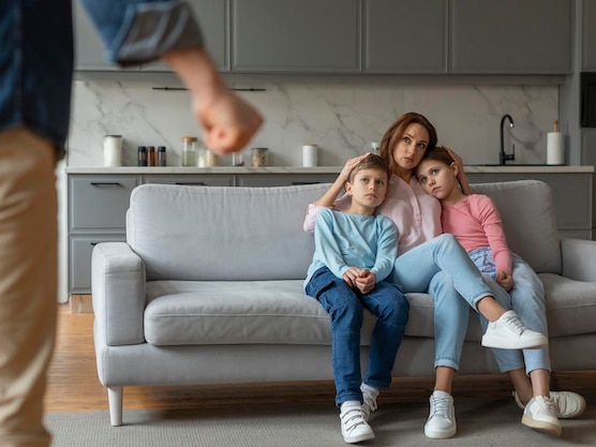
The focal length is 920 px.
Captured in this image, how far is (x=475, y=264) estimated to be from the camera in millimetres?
3150

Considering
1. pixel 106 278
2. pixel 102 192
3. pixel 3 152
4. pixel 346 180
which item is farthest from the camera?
pixel 102 192

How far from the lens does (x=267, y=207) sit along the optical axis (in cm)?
341

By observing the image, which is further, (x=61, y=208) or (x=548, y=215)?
(x=61, y=208)

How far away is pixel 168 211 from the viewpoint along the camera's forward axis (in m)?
3.33

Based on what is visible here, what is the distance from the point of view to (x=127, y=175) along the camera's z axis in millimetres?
5248

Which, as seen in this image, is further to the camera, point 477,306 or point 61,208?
point 61,208

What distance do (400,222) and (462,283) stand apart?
0.48 metres

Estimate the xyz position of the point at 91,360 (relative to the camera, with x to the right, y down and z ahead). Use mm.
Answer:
(-867, 576, 3854)

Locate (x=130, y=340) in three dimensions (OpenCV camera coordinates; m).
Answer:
(-0.51, 0.35, 2.78)

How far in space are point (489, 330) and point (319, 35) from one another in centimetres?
318

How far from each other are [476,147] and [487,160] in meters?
0.11

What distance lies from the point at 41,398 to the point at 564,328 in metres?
2.34

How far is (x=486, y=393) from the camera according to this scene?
3.29 m

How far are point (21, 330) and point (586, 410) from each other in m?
2.58

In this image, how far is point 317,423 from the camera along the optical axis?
9.50 ft

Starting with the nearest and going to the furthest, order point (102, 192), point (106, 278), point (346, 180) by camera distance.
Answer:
1. point (106, 278)
2. point (346, 180)
3. point (102, 192)

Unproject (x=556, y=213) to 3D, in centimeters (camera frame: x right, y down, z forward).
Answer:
(155, -6, 551)

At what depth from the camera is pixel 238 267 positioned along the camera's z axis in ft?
10.9

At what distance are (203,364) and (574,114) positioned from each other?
3.73 meters

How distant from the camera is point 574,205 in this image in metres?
5.53

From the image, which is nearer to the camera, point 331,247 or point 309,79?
point 331,247

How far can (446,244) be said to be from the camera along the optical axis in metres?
2.95
